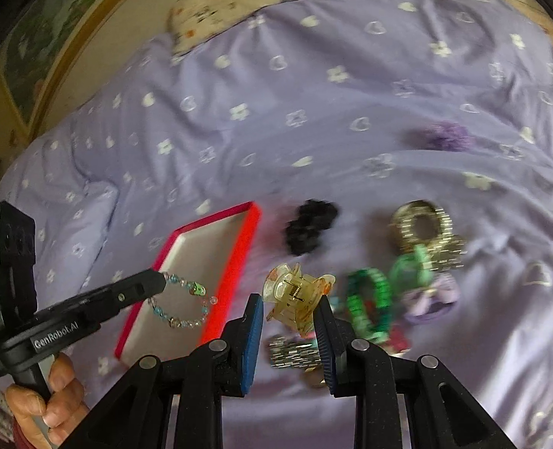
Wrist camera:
proximity winner pixel (374, 323) vs pixel (372, 232): Pixel (374, 323)
depth offset pixel (345, 262) relative to pixel (338, 364): 171 mm
nearer item, pixel (351, 268) vs pixel (122, 128): Pixel (351, 268)
Distance (pixel (345, 262), pixel (372, 232)): 48 mm
depth of pixel (338, 263): 243 mm
pixel (338, 364) / pixel (351, 268) distance: 172 mm
